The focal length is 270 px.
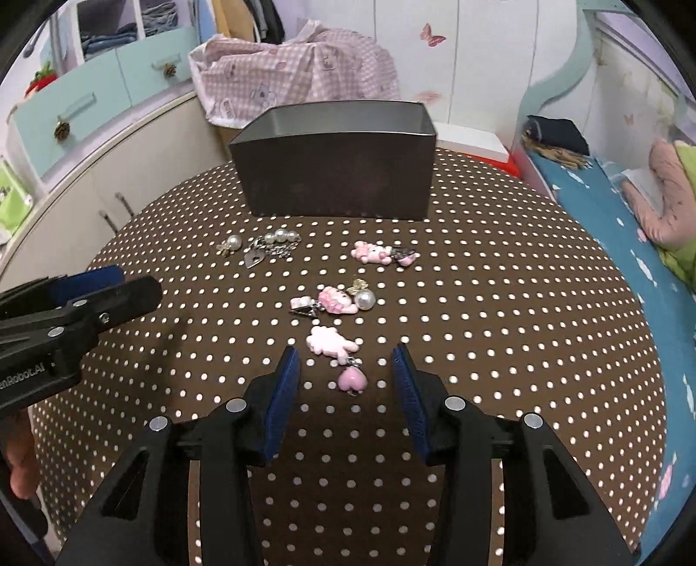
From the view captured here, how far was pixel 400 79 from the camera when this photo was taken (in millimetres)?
1038

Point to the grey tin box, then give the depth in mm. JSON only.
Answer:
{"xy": [335, 174], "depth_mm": 169}

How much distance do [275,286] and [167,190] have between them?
0.79 metres

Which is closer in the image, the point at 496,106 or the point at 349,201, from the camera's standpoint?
the point at 349,201

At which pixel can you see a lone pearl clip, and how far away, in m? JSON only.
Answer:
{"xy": [231, 245], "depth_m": 0.181}

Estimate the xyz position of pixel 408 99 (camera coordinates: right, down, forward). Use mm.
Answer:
(341, -992, 1115)

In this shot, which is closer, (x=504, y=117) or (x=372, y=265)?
(x=372, y=265)

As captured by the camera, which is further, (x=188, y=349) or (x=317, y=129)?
(x=317, y=129)

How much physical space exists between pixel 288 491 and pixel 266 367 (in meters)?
0.06

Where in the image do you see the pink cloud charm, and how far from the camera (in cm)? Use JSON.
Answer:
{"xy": [331, 342], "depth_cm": 12.9}

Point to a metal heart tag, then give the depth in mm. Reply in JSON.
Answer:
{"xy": [254, 257], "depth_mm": 179}

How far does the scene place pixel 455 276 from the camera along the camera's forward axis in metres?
0.16

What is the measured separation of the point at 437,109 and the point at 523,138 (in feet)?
1.55

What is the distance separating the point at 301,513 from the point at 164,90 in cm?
110.6

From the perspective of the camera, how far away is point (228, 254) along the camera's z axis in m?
0.18

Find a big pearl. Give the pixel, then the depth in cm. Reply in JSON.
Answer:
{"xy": [365, 300], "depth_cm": 14.3}

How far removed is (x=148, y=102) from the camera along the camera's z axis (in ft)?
1.78

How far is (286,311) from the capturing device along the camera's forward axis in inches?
5.98

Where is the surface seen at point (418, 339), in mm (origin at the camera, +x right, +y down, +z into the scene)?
(39, 26, 135)

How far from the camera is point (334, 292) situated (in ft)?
0.48

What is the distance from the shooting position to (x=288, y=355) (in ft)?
0.36

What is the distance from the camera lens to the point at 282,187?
0.18 metres
